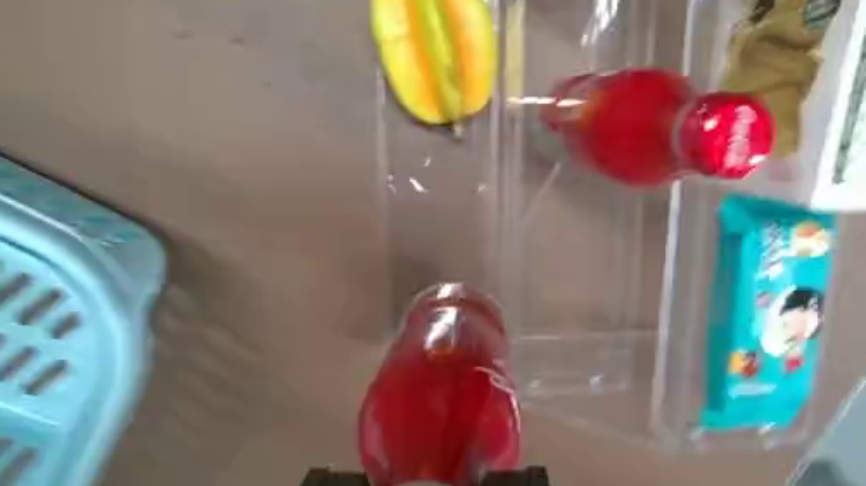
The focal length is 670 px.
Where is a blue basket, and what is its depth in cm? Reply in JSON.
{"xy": [28, 377], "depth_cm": 46.2}
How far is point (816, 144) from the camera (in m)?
0.240
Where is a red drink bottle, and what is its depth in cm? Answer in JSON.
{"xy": [640, 127], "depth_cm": 26.2}
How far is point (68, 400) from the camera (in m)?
0.469
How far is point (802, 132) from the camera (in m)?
0.247
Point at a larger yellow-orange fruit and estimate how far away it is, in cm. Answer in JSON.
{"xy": [433, 19], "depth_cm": 37.9}
